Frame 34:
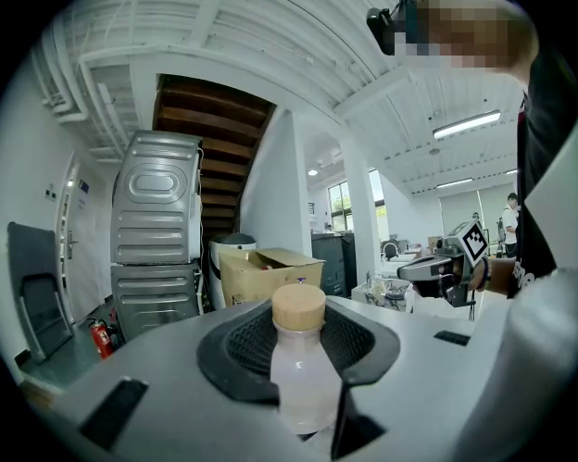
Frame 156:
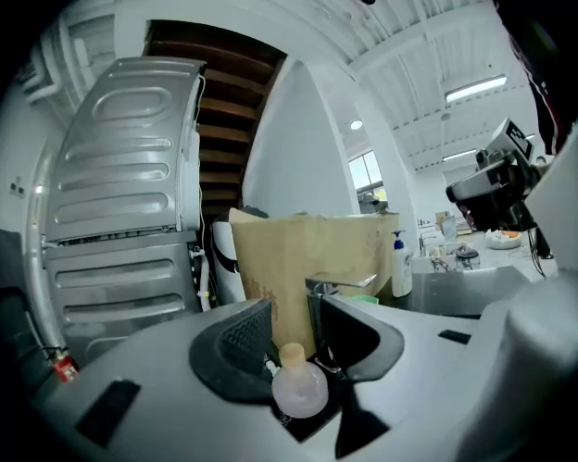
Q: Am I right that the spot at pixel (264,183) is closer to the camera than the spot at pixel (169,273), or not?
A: no
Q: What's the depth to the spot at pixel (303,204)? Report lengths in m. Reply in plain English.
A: It's 1.05 m away.
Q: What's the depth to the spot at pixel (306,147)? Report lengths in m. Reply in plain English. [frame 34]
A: Around 2.87 m.
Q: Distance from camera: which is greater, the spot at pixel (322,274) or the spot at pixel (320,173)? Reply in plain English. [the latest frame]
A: The spot at pixel (320,173), I'd say.
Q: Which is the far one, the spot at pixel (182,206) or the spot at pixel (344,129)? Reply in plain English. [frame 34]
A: It would be the spot at pixel (344,129).
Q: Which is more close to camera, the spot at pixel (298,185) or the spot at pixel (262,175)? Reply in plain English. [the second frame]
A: The spot at pixel (298,185) sits closer.
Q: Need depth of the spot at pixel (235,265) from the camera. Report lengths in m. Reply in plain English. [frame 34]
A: Approximately 0.75 m.
